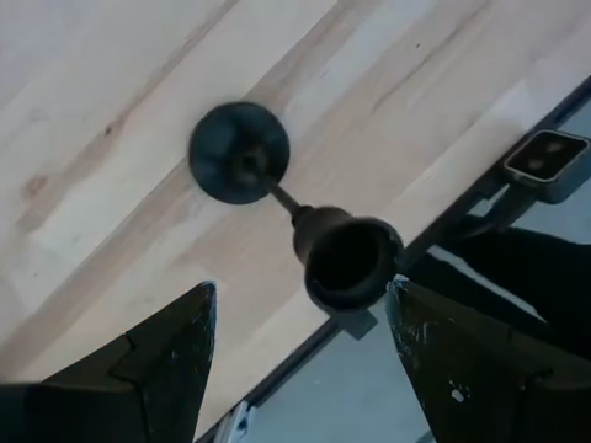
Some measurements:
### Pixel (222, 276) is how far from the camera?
11.7 in

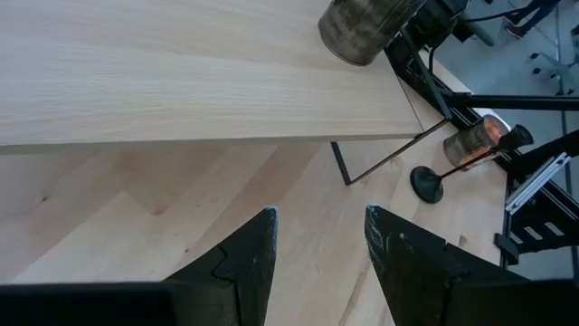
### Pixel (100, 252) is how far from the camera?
10.6 in

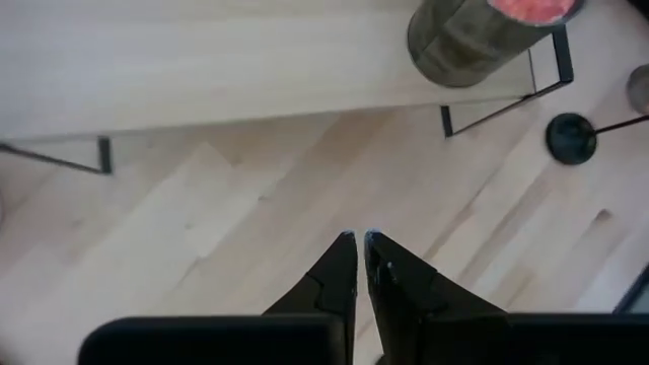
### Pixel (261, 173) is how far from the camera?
14.9 in

